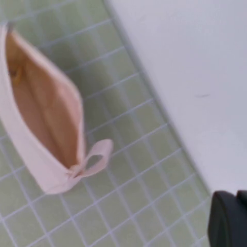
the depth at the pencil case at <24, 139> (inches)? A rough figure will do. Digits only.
13
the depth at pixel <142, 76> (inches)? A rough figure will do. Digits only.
21
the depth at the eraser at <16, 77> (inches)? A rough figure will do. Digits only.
17
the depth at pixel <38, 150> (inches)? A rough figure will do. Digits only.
13
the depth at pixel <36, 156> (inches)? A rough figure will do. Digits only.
14
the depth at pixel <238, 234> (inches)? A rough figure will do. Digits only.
3
